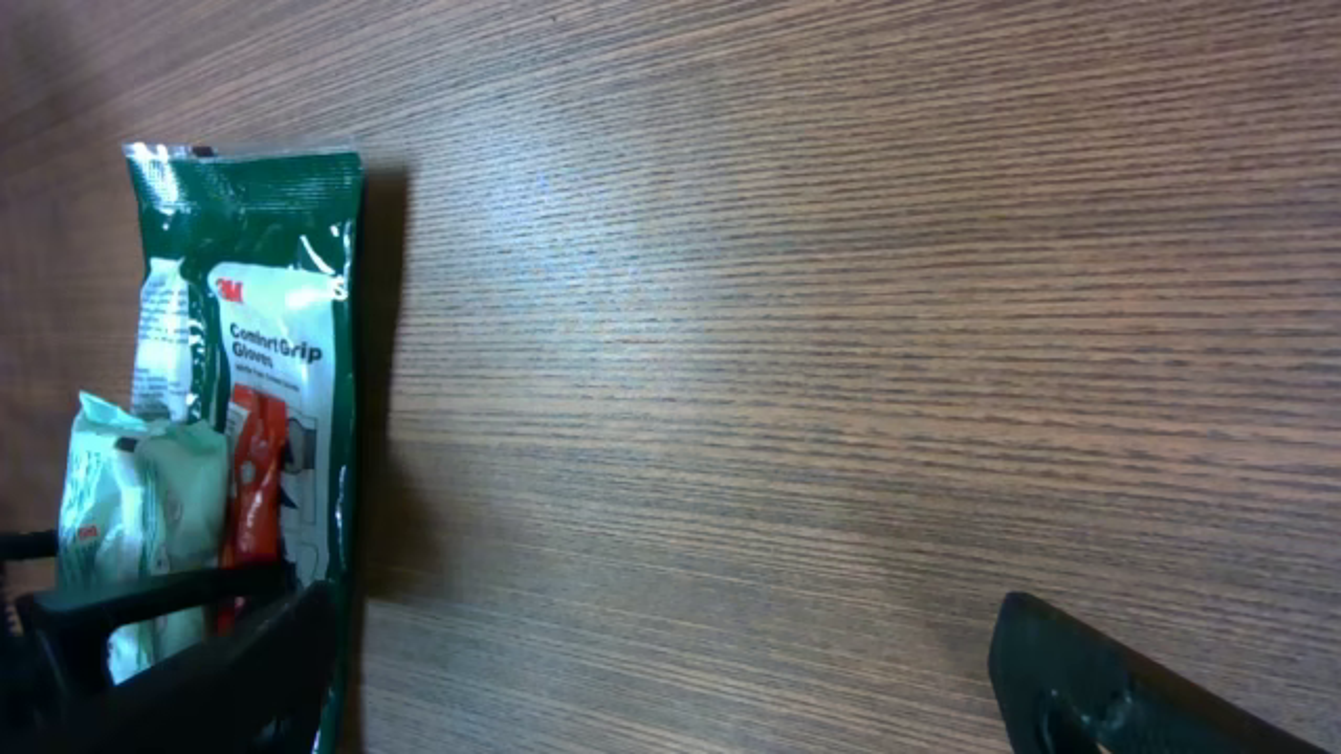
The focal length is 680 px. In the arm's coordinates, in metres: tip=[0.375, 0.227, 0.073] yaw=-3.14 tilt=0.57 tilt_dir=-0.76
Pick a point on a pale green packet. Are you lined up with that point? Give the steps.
Pale green packet: at (147, 470)
Where the gripper would land: (803, 501)
Offset right in the image: about -0.202 m
Offset up in the image: about -0.004 m
Image right, in the arm's axes = (cos(yaw), sin(yaw)) = (cos(-3.14), sin(-3.14)) = (-1.000, -0.002)
Image up, in the arm's axes = (-sin(yaw), cos(yaw)) = (0.002, -1.000)
Move = offset right * image right + offset up * image up = -0.202 * (-1.000, -0.002) + (-0.004) * (0.002, -1.000) = (0.202, 0.004) m
Target = tip + move = (0.375, 0.227) + (0.202, 0.004) = (0.577, 0.231) m
Length of the move = sqrt(0.202^2 + 0.004^2) = 0.202 m
Lined up (within 0.02 m)? 0.202 >= 0.02, so no
